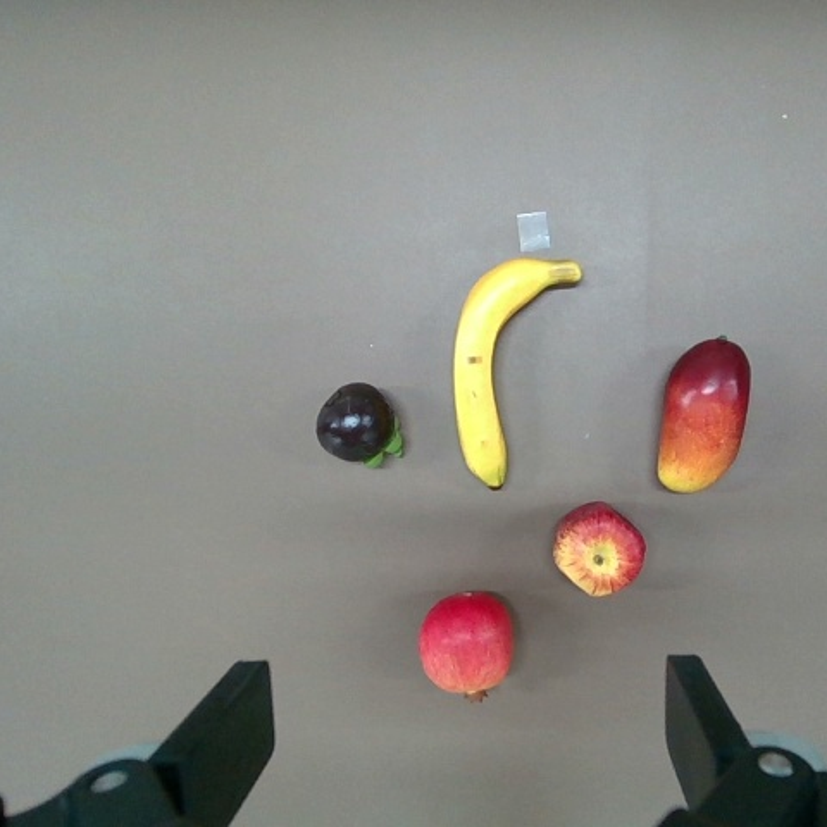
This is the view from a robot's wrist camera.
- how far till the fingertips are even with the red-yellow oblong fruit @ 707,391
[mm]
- 334 millimeters
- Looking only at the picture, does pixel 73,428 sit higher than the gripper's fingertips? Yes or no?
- Yes
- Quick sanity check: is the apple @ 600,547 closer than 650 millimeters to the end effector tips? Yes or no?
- Yes
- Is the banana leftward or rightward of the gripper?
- Right
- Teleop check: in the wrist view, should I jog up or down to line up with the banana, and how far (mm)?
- Up by 137 millimeters
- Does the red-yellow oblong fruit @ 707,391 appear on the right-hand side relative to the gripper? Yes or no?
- Yes
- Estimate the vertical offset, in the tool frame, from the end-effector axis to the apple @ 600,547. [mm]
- Down by 62 millimeters
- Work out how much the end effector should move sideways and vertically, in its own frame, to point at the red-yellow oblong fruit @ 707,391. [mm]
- Right by 151 millimeters; up by 55 millimeters
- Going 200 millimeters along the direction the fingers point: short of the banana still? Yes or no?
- Yes
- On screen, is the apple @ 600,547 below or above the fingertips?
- Above
